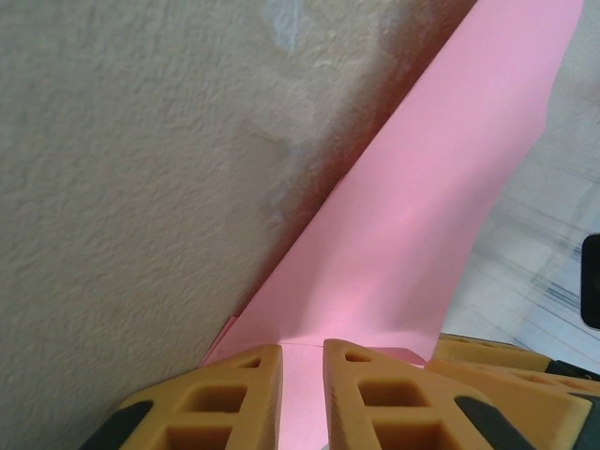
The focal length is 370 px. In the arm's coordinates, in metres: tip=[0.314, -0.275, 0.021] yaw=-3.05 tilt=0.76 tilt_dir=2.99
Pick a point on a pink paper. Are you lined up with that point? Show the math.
Pink paper: at (369, 274)
Spot straight below the gripper: (291, 348)
Gap right in the image ≈ 0.030 m
Gap up in the image ≈ 0.007 m
Image right, in the arm's axes = (cos(yaw), sin(yaw)) = (cos(-3.05), sin(-3.05)) = (-0.996, -0.091)
Image up, in the arm's axes = (-sin(yaw), cos(yaw)) = (0.091, -0.996)
Move = gap right × image right + gap up × image up = 0.030 × (-0.996, -0.091) + 0.007 × (0.091, -0.996) = (-0.029, -0.010) m
Goal = tip + move = (0.314, -0.275) + (-0.029, -0.010) = (0.285, -0.285) m
Distance to move = √((-0.029)² + (-0.010)²) = 0.031 m
Lined up (within 0.02 m)? 0.031 ≥ 0.02, so no
